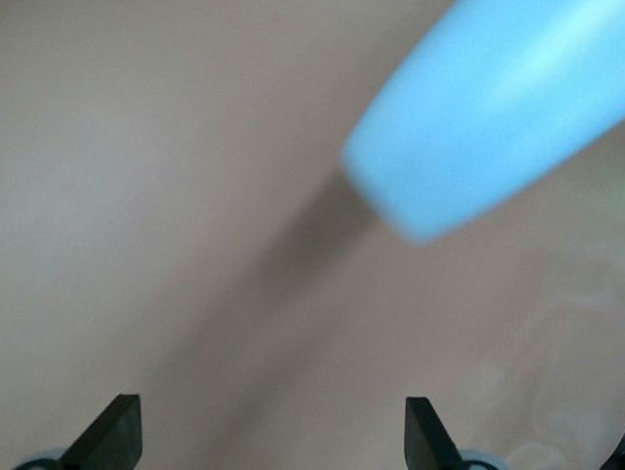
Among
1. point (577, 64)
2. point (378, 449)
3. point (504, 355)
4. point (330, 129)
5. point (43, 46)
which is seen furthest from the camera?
point (504, 355)

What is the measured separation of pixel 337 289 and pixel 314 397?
14.5 centimetres

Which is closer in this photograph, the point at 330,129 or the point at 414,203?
the point at 414,203

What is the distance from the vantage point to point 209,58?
528mm

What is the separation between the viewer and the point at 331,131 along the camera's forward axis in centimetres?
58.6

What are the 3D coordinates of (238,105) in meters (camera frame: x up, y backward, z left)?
(0.157, -0.542, 0.091)

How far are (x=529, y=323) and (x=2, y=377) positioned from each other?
717 mm

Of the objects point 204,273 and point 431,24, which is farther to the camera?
point 431,24

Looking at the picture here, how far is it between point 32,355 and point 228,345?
21.2 centimetres

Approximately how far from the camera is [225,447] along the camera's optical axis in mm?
547

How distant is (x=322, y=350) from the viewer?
589 millimetres

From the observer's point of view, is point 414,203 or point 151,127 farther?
point 151,127

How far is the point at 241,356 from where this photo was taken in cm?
55.1

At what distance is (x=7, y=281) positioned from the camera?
0.461 m

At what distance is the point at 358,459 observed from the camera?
0.612m

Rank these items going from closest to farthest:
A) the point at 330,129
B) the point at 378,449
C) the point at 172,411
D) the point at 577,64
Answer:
1. the point at 577,64
2. the point at 172,411
3. the point at 330,129
4. the point at 378,449

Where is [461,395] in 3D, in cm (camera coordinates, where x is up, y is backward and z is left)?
(-24.0, -67.0, -22.3)

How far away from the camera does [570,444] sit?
75.0 centimetres

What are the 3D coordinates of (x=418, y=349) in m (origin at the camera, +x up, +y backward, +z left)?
(-0.163, -0.641, -0.150)

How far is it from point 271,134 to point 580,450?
28.81 inches

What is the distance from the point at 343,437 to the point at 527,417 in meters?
0.324

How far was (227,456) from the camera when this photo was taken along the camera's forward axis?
21.59 inches

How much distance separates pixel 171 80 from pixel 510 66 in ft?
1.293
